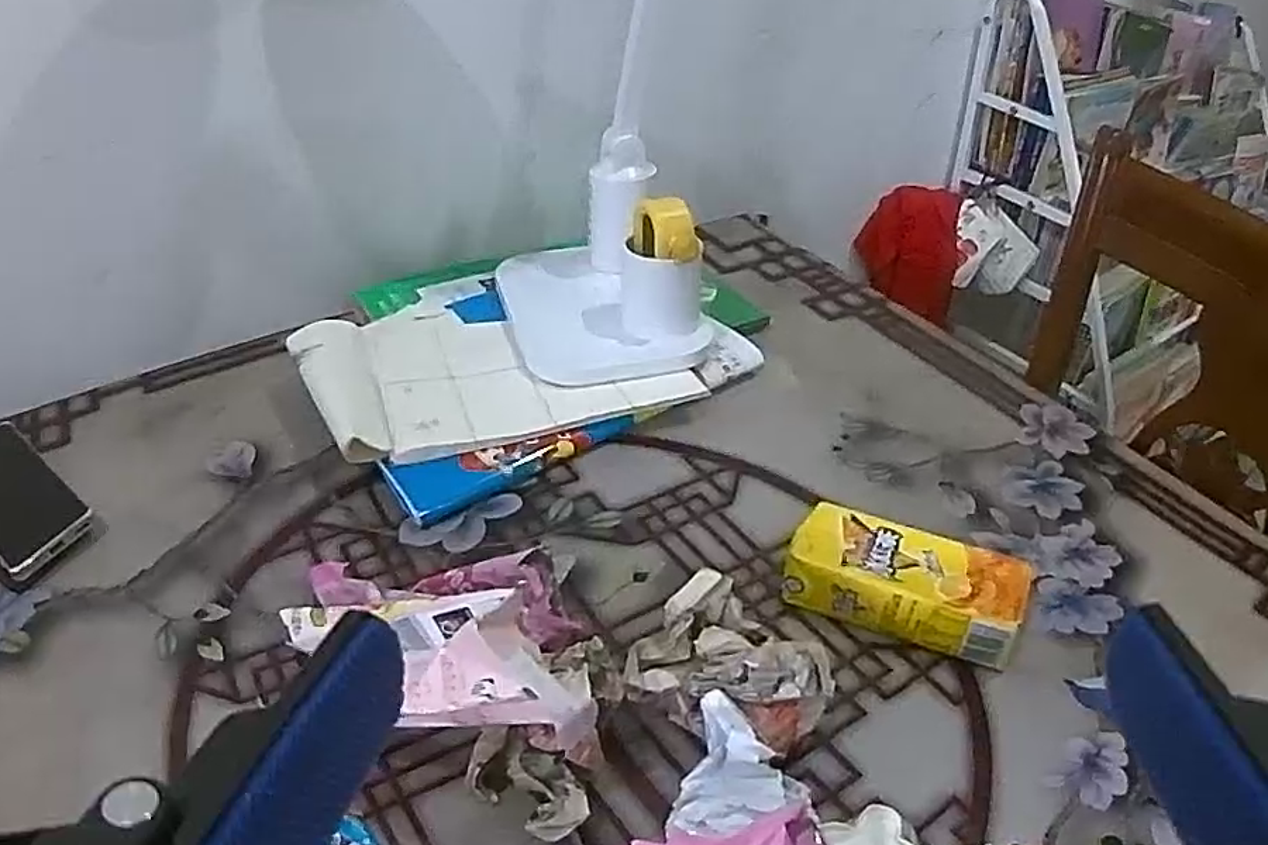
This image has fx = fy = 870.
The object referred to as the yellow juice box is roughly 13.2 cm long.
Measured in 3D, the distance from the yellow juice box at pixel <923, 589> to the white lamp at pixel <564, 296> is 37.3 cm.
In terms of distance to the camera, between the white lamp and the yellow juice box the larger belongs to the white lamp.
